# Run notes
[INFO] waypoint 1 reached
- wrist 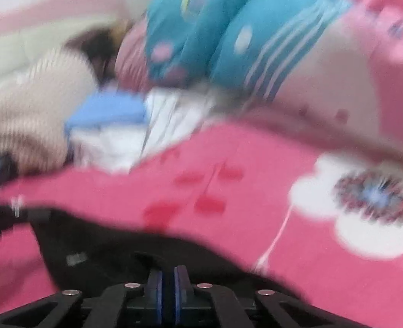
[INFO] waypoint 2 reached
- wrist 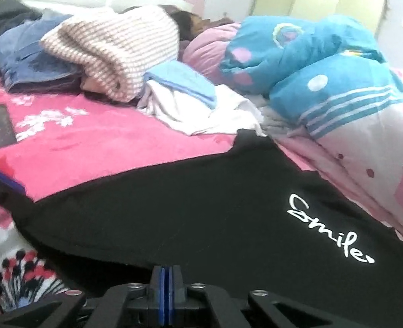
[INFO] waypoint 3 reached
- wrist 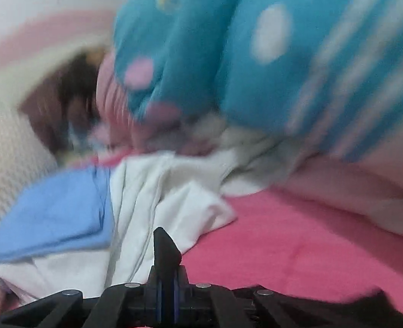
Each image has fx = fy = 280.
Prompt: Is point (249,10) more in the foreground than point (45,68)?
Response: Yes

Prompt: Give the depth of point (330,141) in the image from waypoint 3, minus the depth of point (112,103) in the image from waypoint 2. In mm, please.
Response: -335 millimetres

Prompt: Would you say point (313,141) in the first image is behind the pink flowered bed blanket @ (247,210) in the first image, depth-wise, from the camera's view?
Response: Yes

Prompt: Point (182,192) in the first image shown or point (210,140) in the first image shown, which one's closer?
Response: Point (182,192) in the first image shown

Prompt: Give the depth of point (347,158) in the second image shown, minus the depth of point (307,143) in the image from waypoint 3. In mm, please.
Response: 270 millimetres

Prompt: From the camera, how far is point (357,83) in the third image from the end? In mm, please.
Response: 364 millimetres

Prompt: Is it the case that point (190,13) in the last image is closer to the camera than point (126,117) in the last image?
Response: Yes

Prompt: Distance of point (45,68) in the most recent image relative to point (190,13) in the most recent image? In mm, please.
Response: 889 millimetres

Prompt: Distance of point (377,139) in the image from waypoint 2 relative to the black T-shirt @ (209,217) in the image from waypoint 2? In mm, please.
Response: 392 millimetres

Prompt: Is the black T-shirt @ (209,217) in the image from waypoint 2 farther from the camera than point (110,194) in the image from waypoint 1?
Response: No

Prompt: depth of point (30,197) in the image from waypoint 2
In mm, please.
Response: 237 millimetres

